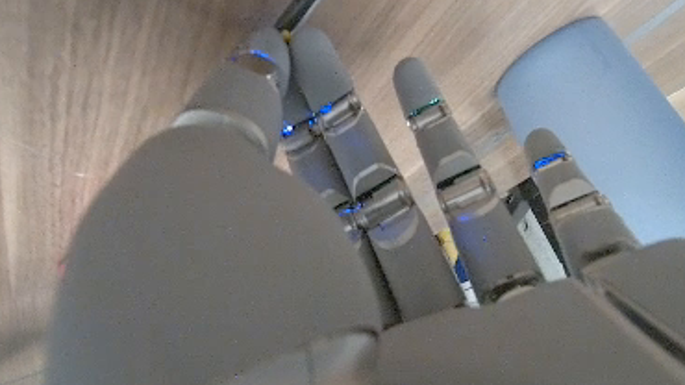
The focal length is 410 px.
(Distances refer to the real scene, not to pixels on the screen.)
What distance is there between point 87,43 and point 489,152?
0.303m

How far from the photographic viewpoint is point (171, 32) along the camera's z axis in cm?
11.6

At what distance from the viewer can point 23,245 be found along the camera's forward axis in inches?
6.95

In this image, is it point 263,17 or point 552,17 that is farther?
point 552,17

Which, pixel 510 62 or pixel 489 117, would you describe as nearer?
pixel 510 62

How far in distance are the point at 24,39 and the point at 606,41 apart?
25.0cm

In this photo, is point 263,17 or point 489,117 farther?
point 489,117

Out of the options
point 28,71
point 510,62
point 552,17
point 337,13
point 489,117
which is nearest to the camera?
point 28,71

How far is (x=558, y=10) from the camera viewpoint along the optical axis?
0.634ft

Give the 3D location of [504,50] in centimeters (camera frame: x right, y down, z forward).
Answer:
(7.9, -6.3, 20.6)

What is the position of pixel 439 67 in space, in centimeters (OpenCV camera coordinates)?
(4.5, -5.3, 19.4)

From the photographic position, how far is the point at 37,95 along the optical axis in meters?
0.114

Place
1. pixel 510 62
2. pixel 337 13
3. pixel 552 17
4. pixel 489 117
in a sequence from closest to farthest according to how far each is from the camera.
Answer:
pixel 337 13 < pixel 552 17 < pixel 510 62 < pixel 489 117

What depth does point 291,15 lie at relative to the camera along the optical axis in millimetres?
129

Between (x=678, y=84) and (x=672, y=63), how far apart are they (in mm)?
87

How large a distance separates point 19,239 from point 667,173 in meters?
0.304

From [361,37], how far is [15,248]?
171 millimetres

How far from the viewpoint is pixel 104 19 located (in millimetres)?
104

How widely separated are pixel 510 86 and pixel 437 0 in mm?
103

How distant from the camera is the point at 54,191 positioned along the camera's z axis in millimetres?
154

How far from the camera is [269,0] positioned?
0.396 feet

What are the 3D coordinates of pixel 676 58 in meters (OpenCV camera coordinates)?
(0.257, -0.095, 0.328)

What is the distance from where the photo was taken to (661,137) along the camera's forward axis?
215 mm
